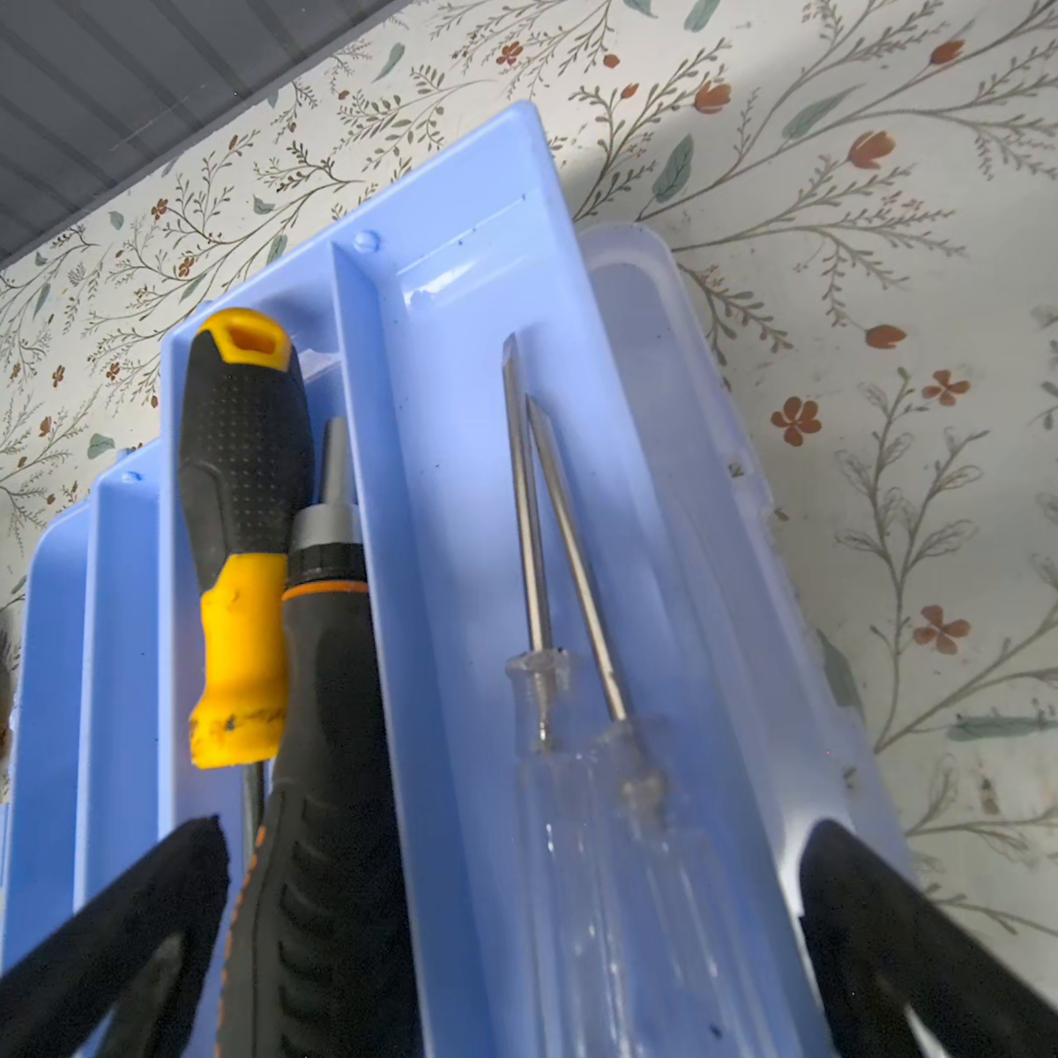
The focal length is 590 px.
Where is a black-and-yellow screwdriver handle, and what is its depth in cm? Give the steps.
Location: (245, 435)
Opposite edges: (245, 309), (245, 763)
Size in pixels = 763 - 309 = 454 px
Physical size: about 10.2 cm
Depth = focal length * physical size / size in pixels = 590 * 10.2 / 454 = 13.3 cm
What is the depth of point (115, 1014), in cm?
7.9
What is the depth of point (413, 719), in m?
0.120
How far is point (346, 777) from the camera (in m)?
0.110
